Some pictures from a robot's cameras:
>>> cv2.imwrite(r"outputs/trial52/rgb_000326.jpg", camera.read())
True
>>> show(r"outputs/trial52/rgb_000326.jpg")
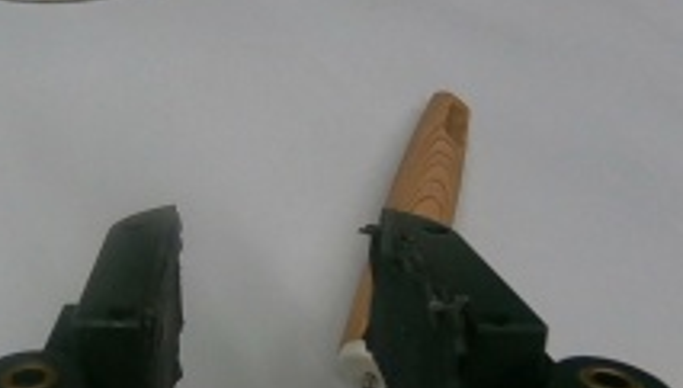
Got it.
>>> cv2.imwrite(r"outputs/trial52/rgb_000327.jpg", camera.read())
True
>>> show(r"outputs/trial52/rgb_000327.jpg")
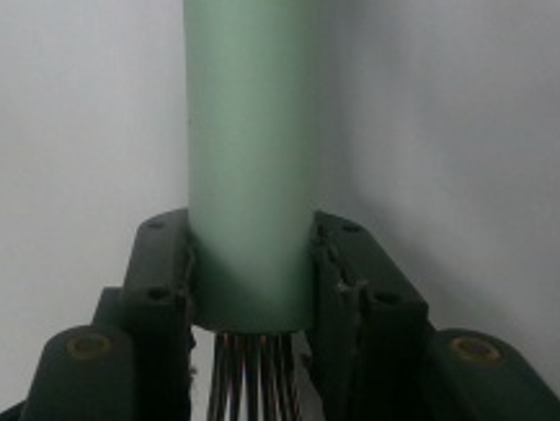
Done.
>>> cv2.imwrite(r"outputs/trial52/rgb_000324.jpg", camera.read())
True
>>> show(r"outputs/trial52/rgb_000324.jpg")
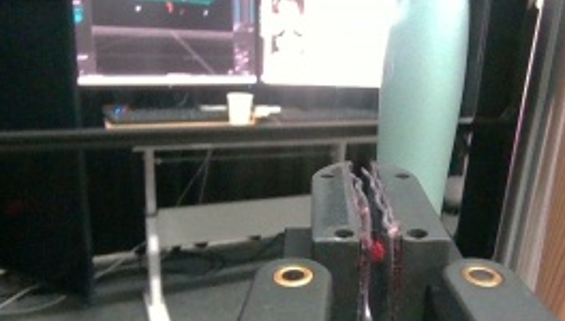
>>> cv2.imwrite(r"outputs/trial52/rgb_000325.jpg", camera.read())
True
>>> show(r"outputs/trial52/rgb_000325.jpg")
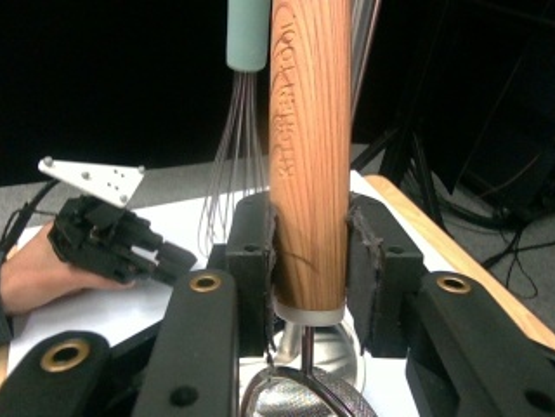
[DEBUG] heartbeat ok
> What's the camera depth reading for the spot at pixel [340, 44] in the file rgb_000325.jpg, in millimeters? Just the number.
94
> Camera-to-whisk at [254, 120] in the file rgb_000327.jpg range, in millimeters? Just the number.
88
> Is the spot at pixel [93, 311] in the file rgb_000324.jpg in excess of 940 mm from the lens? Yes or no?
yes
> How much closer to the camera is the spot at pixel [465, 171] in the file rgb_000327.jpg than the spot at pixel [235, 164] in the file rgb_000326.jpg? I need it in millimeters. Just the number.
108
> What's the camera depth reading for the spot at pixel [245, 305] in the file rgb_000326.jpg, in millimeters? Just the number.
205
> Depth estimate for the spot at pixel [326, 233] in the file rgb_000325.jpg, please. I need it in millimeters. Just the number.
96
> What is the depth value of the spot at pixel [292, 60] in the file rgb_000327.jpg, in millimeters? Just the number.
89
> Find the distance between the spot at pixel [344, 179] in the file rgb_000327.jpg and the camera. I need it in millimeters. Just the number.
128
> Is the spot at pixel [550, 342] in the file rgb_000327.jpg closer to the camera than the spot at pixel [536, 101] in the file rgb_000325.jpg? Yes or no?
yes
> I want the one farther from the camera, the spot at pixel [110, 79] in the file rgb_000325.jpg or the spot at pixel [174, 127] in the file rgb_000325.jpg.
spot at pixel [174, 127] in the file rgb_000325.jpg
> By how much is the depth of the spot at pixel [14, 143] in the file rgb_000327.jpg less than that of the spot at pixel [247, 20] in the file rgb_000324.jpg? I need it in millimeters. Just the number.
1444
